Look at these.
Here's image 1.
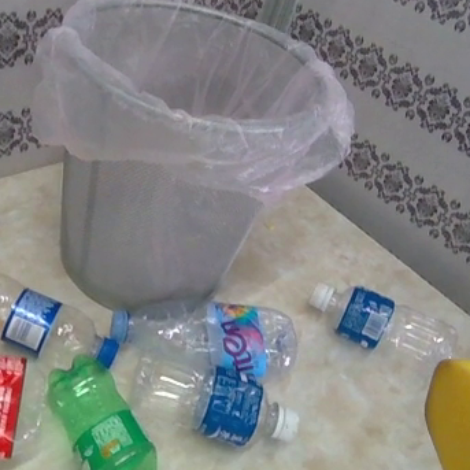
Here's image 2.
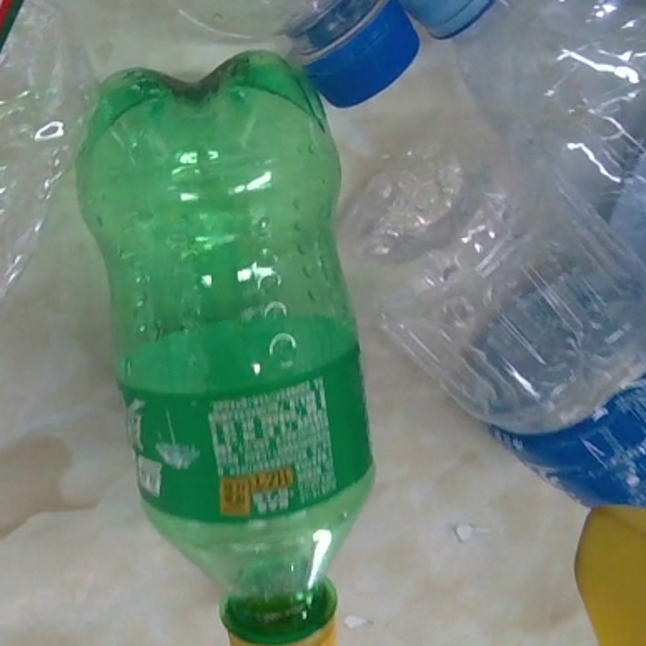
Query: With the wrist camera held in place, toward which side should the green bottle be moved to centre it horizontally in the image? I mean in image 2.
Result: right
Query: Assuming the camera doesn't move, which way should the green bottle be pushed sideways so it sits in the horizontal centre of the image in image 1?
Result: right
